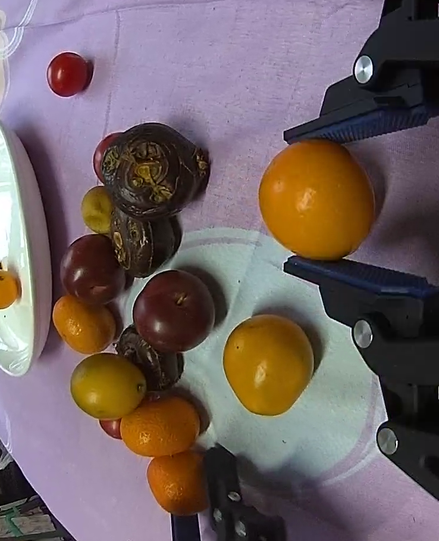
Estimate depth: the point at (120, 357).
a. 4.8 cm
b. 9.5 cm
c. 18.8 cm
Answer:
c.
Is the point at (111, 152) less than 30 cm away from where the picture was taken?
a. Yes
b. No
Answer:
a.
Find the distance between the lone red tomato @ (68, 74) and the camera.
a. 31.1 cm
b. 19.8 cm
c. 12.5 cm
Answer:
b.
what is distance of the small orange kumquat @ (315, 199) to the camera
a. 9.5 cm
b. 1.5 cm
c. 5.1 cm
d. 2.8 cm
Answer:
a.
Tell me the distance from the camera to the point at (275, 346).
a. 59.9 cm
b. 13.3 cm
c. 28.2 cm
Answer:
b.
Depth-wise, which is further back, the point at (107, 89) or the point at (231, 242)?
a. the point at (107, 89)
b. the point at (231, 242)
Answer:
a.
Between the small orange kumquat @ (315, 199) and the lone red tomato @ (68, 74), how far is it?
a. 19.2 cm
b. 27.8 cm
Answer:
a.
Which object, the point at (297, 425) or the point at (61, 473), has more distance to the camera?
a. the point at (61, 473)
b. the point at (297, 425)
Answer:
a.
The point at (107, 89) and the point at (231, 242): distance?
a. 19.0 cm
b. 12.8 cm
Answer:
b.
